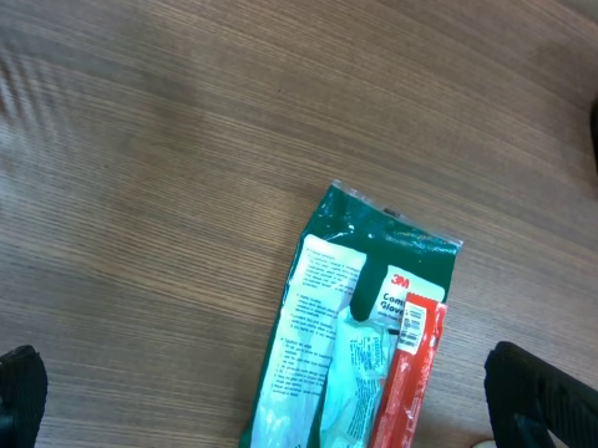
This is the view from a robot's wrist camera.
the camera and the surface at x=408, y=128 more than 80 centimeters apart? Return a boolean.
false
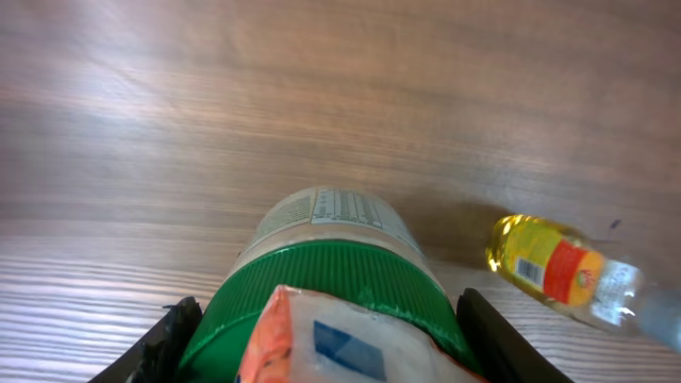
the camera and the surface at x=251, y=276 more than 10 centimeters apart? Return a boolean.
false
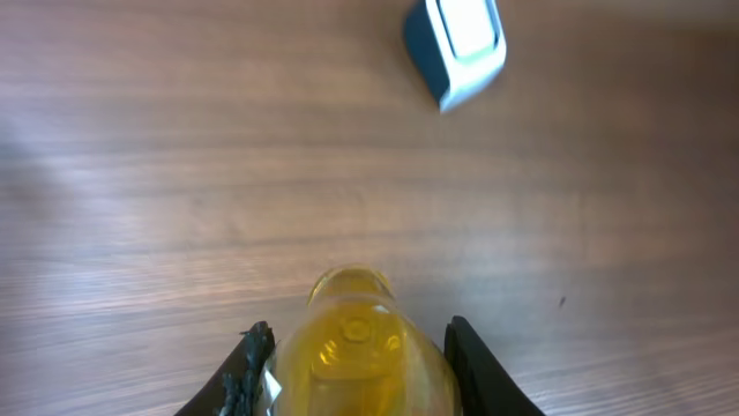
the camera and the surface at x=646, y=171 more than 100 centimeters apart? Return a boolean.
false
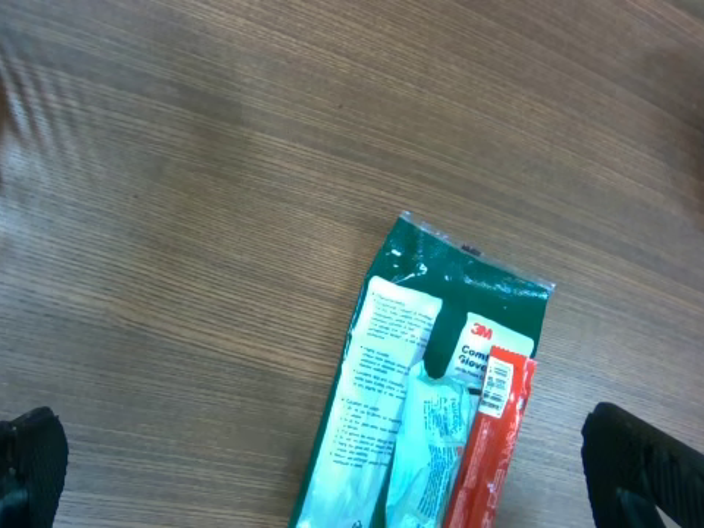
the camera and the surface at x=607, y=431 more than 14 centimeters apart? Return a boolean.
false
